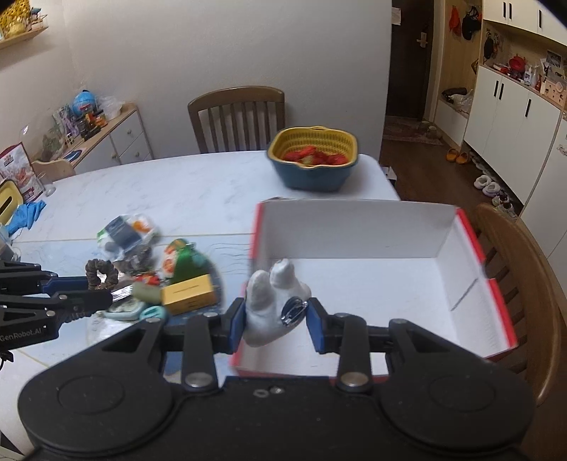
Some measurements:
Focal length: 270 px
**Jaw opening for the yellow box?**
42 millimeters

